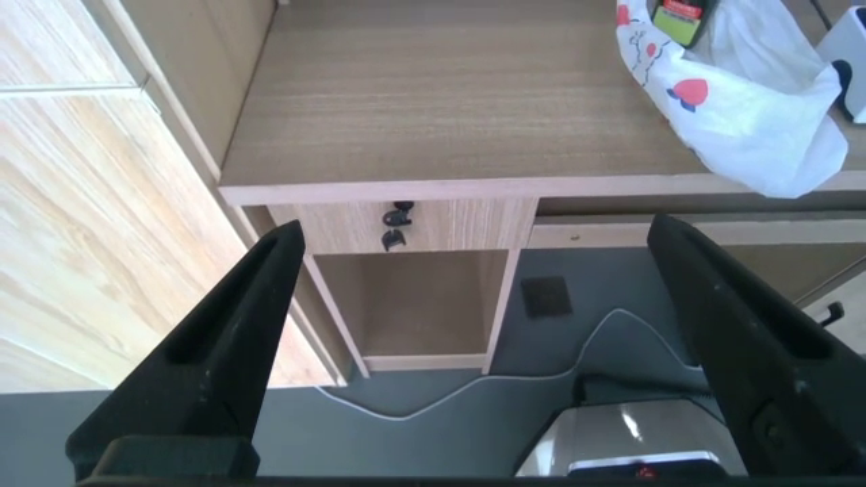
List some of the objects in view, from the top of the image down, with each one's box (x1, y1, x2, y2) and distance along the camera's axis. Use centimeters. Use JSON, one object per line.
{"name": "white plastic bag", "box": [617, 0, 848, 198], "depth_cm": 35.6}
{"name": "wooden drawer cabinet", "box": [271, 199, 537, 254], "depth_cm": 50.5}

